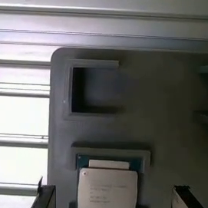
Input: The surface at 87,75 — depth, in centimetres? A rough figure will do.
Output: 22 cm from the camera.
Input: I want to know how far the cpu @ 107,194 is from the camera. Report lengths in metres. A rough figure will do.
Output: Somewhere near 0.22 m.
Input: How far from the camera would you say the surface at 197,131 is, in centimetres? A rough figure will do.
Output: Maybe 23 cm.
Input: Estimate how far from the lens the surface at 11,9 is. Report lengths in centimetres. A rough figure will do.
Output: Close to 22 cm.
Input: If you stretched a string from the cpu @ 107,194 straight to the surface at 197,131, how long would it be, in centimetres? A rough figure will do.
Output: Roughly 8 cm in a straight line.
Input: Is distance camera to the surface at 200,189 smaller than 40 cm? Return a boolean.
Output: True
